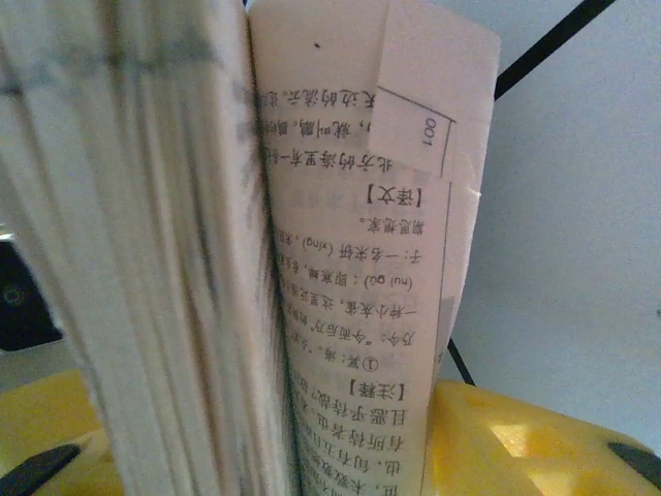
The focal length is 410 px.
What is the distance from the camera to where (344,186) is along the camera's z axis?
0.210 ft

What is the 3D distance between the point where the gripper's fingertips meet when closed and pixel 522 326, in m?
0.055

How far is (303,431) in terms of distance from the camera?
8.4 cm

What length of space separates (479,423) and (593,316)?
0.152 feet

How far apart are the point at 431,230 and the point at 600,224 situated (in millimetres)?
45

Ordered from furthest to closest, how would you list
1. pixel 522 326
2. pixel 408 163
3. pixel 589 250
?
pixel 522 326
pixel 589 250
pixel 408 163

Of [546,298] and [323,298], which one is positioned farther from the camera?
[546,298]

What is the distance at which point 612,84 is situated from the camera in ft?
0.250

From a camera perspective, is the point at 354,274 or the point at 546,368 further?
the point at 546,368

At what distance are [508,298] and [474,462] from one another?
2.20 inches

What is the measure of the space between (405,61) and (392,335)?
0.044 m

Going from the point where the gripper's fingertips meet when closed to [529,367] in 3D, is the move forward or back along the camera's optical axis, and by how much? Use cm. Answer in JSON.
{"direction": "forward", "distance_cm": 1.9}

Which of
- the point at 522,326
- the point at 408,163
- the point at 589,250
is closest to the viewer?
the point at 408,163

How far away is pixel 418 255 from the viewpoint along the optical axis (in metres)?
0.068

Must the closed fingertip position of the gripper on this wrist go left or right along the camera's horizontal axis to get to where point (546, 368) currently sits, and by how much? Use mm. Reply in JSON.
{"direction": "right", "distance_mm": 56}

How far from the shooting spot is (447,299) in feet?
0.237

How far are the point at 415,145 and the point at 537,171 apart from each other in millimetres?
46

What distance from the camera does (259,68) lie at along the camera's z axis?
6.3 cm

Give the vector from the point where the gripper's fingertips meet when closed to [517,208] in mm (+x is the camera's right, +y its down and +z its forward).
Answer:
(44, -45, 7)

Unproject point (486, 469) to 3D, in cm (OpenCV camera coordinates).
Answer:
(2.3, 3.3, 6.1)

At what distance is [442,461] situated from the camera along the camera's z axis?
84 millimetres

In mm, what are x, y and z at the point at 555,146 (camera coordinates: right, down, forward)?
(49, -23, 88)

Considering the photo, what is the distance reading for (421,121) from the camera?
6.2 centimetres

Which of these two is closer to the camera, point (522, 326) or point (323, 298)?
point (323, 298)

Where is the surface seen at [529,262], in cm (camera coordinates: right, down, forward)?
(5.0, 0.3, 10.2)

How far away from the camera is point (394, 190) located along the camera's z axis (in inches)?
2.52
